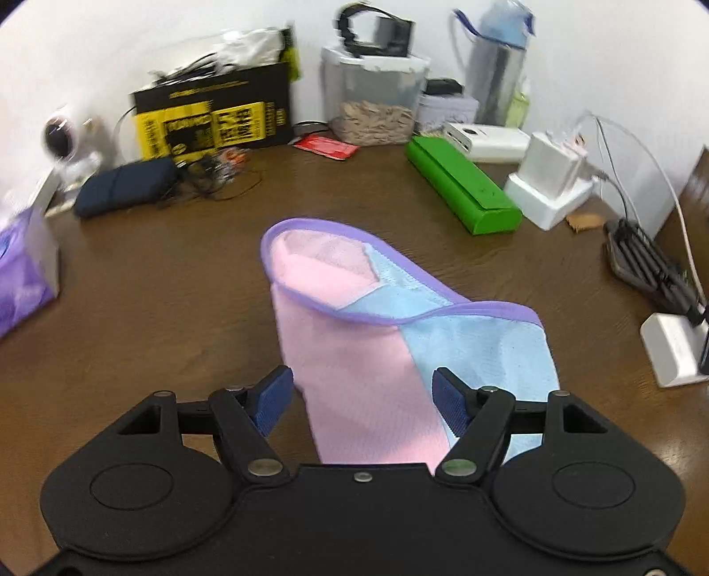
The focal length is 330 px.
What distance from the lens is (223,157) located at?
345 millimetres

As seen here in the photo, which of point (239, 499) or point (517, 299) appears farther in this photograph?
point (517, 299)

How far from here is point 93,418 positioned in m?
0.153

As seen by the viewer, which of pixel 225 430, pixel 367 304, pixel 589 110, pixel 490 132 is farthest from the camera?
pixel 589 110

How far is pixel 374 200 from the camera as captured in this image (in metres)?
0.317

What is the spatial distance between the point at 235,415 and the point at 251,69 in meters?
0.351

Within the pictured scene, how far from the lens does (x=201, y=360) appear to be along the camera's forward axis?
0.193 metres

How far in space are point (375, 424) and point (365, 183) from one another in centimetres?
24.5

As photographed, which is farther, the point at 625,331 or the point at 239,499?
the point at 625,331

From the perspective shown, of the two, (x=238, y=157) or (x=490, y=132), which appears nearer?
(x=238, y=157)

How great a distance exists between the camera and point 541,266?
27.8 centimetres

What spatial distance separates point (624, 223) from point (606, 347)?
0.207m

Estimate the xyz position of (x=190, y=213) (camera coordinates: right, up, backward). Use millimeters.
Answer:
(-168, 77, -287)

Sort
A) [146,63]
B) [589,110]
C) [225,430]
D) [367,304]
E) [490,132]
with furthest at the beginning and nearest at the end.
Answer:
[589,110] > [490,132] > [146,63] > [367,304] > [225,430]

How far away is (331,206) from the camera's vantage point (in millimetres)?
305

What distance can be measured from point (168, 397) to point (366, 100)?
37.3cm

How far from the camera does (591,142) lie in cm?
60.2

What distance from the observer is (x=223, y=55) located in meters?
0.258

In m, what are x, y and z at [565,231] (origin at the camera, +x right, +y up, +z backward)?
(0.231, 0.070, -0.324)

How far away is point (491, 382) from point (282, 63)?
0.369 m

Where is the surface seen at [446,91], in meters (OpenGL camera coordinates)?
(0.122, 0.293, -0.408)

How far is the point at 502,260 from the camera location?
0.277 meters

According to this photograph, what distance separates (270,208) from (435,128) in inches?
10.87
